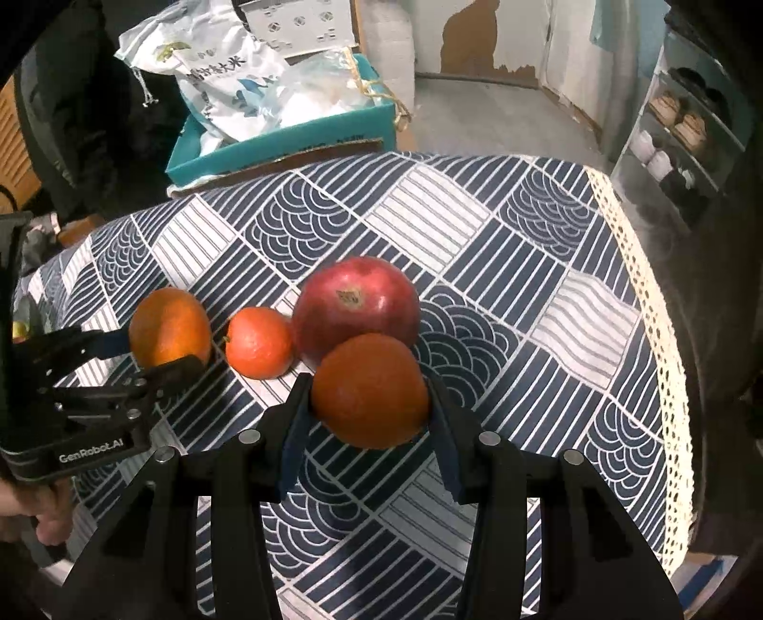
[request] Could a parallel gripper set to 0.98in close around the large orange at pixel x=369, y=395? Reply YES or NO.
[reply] NO
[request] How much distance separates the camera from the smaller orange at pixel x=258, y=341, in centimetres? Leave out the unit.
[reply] 15.4
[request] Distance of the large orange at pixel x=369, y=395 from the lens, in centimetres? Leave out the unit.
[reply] 9.4
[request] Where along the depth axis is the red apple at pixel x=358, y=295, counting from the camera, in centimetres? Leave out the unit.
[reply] 13.9
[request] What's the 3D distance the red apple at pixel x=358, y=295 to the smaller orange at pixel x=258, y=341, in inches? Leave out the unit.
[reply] 2.5
